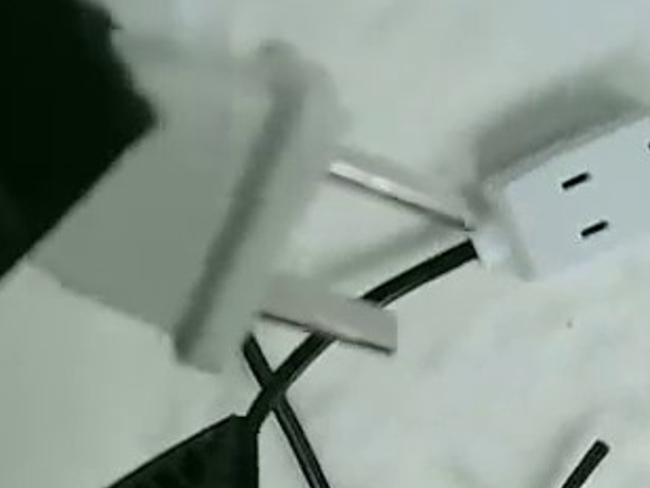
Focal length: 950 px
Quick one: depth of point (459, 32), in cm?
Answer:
22.9
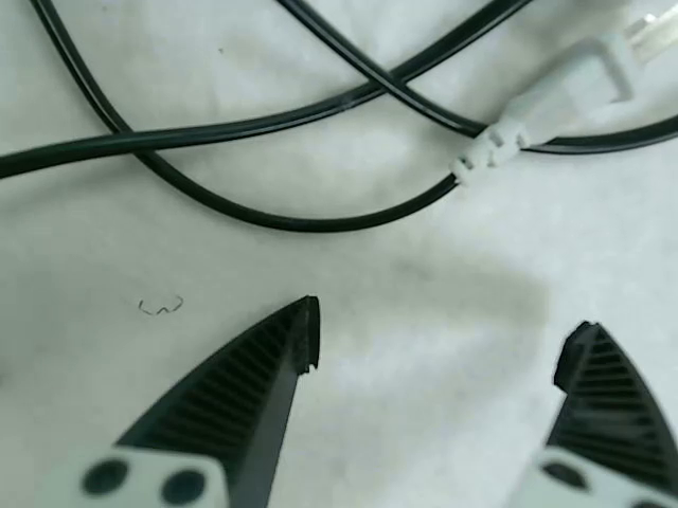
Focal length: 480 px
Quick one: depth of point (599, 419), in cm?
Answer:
9.0
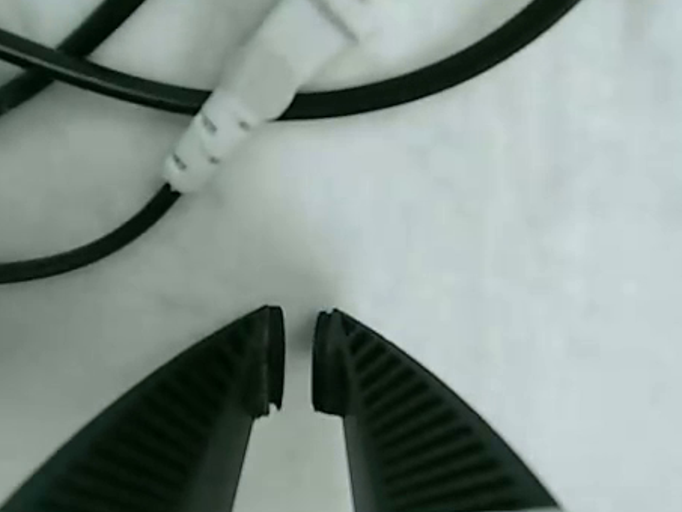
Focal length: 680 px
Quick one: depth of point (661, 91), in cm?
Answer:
11.2
